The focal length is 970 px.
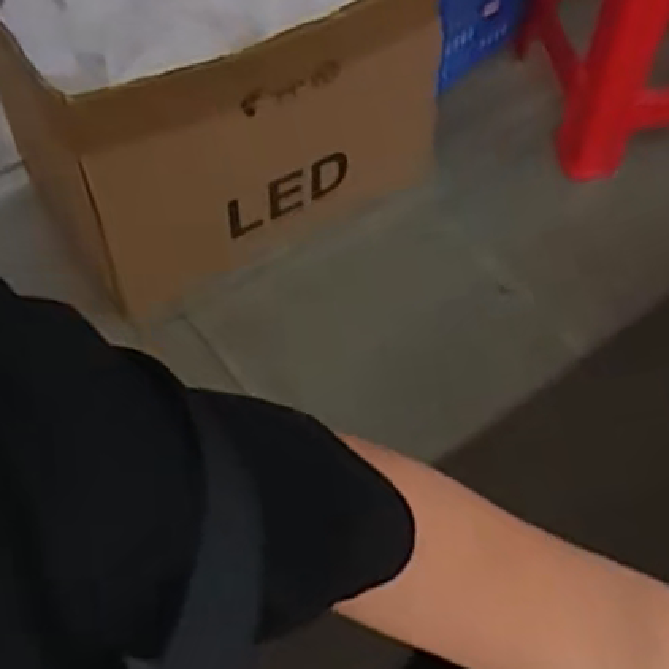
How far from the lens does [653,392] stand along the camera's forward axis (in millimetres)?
2041

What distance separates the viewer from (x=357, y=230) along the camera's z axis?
154.3 cm

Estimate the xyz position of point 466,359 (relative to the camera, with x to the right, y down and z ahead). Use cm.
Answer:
(21.9, 4.0, 159.2)

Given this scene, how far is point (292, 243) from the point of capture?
5.006 ft

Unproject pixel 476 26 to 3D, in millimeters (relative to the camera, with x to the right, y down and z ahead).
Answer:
(257, -560, 1702)

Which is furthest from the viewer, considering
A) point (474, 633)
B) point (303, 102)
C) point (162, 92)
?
point (303, 102)

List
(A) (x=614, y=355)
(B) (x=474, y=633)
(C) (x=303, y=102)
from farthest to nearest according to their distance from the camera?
1. (A) (x=614, y=355)
2. (C) (x=303, y=102)
3. (B) (x=474, y=633)

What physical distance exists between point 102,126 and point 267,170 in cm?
26.1

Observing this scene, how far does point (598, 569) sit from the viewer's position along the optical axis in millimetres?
334

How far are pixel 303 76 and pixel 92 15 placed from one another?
33.7 centimetres

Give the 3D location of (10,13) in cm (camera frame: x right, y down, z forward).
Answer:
(-45.3, -45.0, 135.4)

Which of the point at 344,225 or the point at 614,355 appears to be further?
the point at 614,355

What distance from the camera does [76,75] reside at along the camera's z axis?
1383 millimetres

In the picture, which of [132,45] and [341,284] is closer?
[132,45]

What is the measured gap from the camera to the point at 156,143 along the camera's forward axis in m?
1.252

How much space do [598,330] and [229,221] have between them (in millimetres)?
621

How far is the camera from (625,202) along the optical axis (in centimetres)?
162.0

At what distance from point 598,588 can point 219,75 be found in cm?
95.1

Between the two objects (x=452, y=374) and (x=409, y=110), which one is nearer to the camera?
(x=409, y=110)

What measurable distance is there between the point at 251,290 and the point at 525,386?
47.6cm

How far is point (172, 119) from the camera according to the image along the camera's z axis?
1.216m

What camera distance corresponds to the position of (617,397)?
210.7cm

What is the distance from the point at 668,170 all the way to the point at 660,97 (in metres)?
0.186
